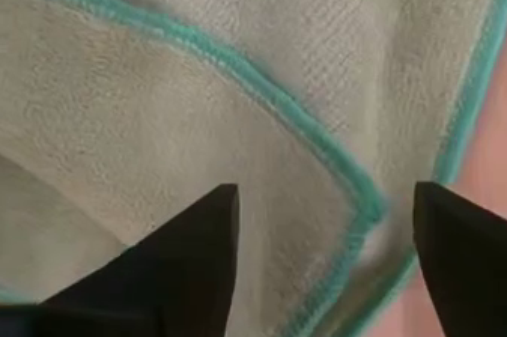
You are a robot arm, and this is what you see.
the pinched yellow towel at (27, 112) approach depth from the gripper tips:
4.7 cm
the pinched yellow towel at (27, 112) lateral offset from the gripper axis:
left: 9.0 cm
